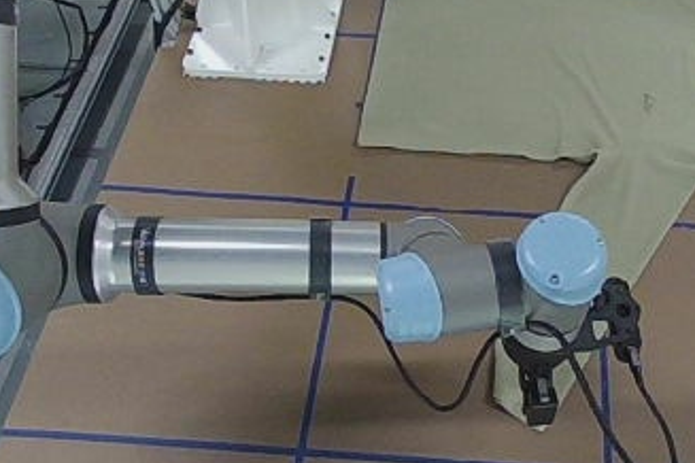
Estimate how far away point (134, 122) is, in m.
1.345
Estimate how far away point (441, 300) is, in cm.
64.5
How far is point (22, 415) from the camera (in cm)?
104.4
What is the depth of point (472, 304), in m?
0.650
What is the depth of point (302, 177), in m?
1.282
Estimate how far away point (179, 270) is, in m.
0.739
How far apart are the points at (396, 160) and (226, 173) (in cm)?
28.0
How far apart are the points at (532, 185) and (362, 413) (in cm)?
46.0
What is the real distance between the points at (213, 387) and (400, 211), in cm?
38.8
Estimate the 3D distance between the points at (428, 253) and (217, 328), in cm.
56.3
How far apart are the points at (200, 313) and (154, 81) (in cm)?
49.5
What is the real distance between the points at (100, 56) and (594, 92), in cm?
177.8
